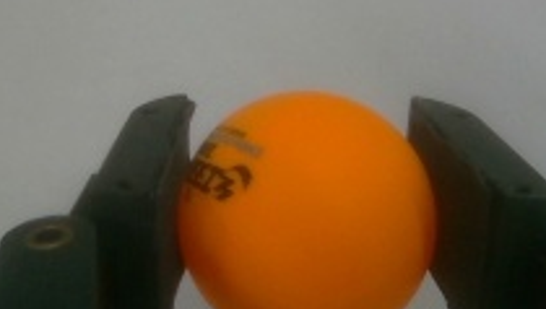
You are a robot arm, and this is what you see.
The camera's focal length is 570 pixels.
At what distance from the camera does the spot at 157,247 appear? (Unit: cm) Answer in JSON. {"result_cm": 7.2}
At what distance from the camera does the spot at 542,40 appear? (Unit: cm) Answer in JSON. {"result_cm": 20.4}
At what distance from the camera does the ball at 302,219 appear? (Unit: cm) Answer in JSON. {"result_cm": 7.6}
